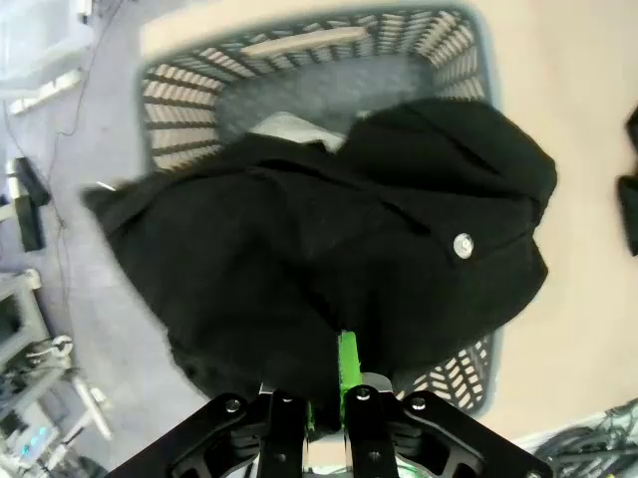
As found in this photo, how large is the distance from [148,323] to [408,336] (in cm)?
157.4

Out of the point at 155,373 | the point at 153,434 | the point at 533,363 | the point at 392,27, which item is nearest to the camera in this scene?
the point at 392,27

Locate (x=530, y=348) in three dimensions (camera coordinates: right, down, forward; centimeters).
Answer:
(25.2, 12.7, 36.3)

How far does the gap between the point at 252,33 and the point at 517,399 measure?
490 mm

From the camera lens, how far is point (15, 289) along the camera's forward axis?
134.4 cm

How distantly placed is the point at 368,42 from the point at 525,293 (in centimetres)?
20.2

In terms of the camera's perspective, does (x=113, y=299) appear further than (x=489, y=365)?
Yes

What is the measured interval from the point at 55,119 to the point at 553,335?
5.839 feet

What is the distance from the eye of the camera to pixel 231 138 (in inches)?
12.54

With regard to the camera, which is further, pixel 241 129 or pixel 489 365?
pixel 241 129

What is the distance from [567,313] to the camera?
1.130 feet

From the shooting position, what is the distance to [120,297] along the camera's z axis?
1435mm

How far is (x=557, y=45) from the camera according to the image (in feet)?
0.850

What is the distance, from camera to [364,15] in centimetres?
18.0

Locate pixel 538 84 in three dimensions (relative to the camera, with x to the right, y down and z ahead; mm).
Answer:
(210, -149, 275)

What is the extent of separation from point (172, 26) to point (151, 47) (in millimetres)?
31

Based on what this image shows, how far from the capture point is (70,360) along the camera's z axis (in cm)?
162.1

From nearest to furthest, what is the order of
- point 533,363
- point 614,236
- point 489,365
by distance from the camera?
point 489,365 → point 614,236 → point 533,363

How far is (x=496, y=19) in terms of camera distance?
262mm

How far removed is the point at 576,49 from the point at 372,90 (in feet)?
0.732

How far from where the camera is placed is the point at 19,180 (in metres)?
1.292

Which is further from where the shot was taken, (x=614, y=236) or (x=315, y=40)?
(x=614, y=236)

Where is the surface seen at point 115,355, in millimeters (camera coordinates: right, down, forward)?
(-1018, 573, 1553)
